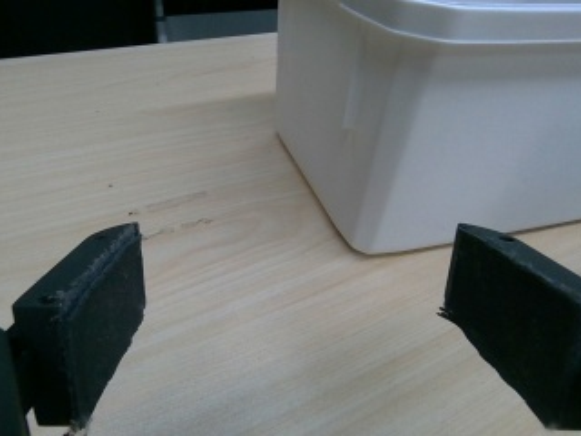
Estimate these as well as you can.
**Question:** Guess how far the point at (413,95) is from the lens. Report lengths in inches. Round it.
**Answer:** 7 inches

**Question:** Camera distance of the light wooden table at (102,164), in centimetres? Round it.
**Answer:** 28 centimetres

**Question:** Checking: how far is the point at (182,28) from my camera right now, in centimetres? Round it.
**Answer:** 132 centimetres

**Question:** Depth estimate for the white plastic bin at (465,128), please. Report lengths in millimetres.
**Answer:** 188 millimetres

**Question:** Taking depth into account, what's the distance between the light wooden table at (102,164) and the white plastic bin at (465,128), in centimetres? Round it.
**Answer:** 24 centimetres

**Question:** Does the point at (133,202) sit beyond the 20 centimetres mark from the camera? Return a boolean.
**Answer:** true

